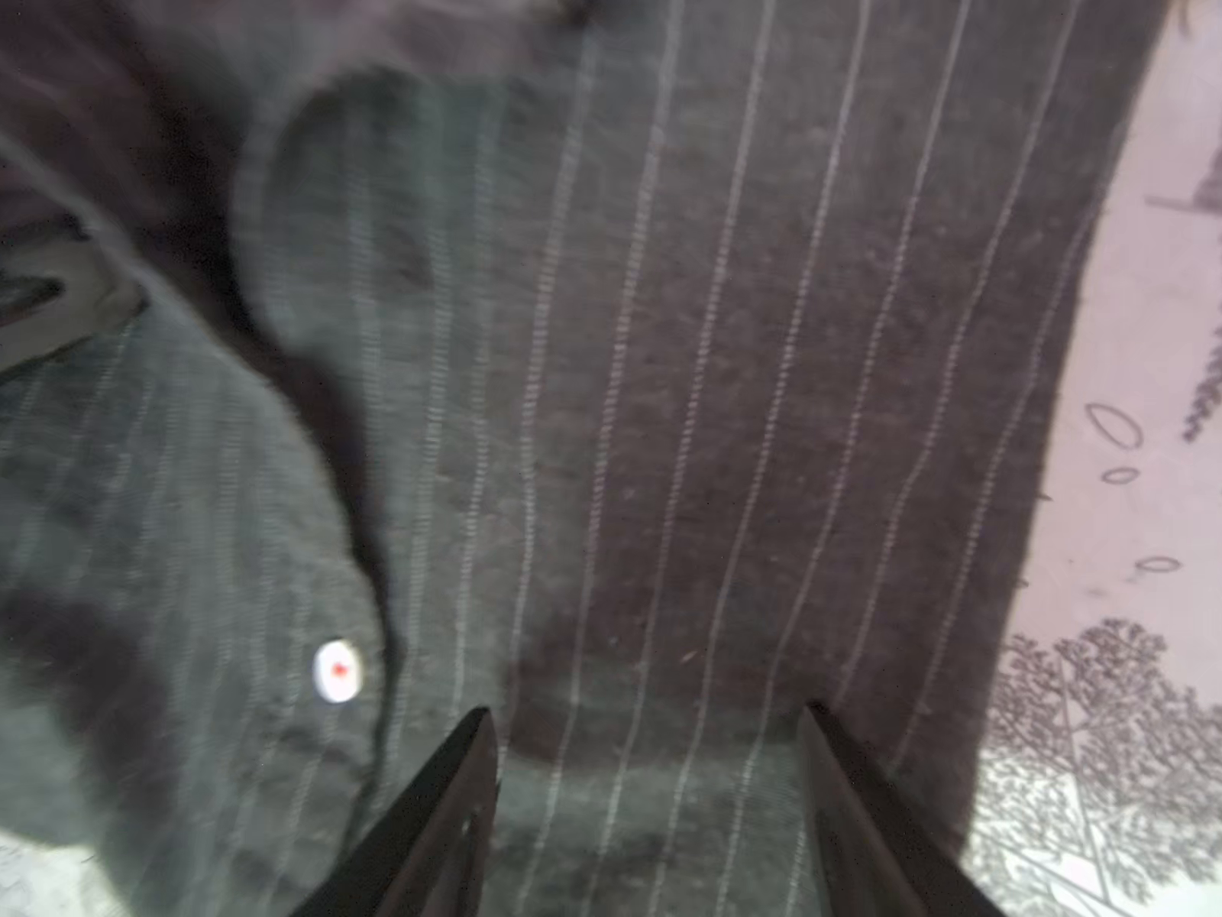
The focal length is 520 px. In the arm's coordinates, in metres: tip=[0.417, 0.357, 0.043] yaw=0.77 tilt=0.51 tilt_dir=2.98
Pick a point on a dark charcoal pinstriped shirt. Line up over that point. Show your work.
Dark charcoal pinstriped shirt: at (571, 396)
Where the gripper would land: (667, 693)
Gap right in the picture ~ -0.015 m
Gap up in the picture ~ 0.059 m
Picture right, in the arm's axes = (cos(yaw), sin(yaw)) = (cos(0.77), sin(0.77)) = (0.718, 0.696)
Picture up, in the arm's axes = (-sin(yaw), cos(yaw)) = (-0.696, 0.718)
Move = gap right * picture right + gap up * picture up = -0.015 * (0.718, 0.696) + 0.059 * (-0.696, 0.718) = (-0.052, 0.032) m
Target = tip + move = (0.417, 0.357) + (-0.052, 0.032) = (0.365, 0.389) m
Length of the move = sqrt((-0.052)**2 + 0.032**2) = 0.061 m
Lined up already (within 0.02 m)? 0.061 >= 0.02, so no
